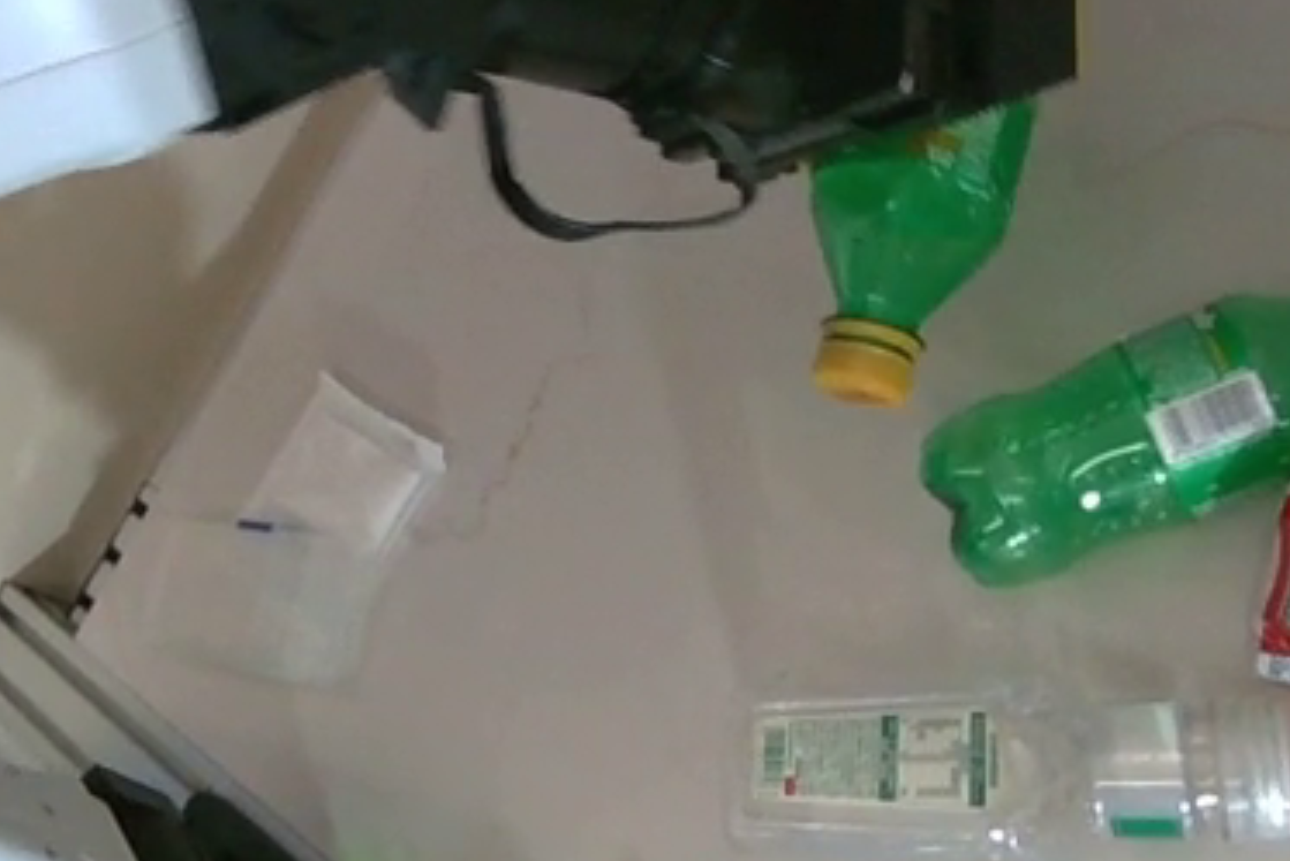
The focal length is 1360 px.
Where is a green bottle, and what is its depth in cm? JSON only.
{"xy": [1246, 392], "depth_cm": 38.5}
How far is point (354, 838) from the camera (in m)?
0.577
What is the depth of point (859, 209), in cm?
40.2
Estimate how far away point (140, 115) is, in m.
0.266
